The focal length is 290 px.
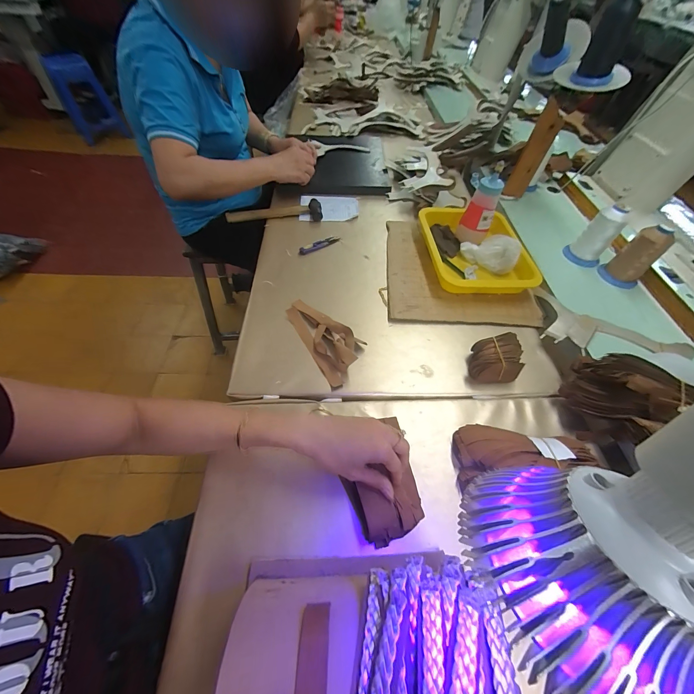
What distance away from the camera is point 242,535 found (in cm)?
32.9

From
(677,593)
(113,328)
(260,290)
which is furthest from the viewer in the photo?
(113,328)

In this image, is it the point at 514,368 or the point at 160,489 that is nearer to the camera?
the point at 514,368

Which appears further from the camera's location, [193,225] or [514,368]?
[193,225]

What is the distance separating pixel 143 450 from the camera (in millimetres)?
343

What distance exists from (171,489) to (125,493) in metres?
0.143

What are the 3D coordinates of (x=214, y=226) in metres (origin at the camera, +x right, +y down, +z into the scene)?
(-0.374, -0.339, 0.832)

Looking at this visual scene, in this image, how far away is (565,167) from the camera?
0.758 m

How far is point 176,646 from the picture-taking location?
28.0 cm

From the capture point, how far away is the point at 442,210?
2.152 ft

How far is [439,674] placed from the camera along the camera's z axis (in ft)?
0.588

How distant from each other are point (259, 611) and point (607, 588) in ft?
0.804

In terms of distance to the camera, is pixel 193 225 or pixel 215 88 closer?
pixel 215 88

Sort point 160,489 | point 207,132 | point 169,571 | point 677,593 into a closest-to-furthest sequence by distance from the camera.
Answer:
1. point 677,593
2. point 169,571
3. point 207,132
4. point 160,489

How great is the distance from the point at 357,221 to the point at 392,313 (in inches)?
11.80

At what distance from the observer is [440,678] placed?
0.584ft

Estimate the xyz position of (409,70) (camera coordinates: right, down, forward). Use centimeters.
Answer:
(24.0, -107.0, 114.2)

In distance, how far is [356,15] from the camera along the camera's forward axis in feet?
5.458

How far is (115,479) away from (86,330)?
734 mm

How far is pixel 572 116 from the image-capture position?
0.968 metres

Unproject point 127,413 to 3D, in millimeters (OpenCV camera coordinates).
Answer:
(-234, 71, 314)

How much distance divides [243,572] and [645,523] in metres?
0.353

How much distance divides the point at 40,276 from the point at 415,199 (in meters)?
1.721
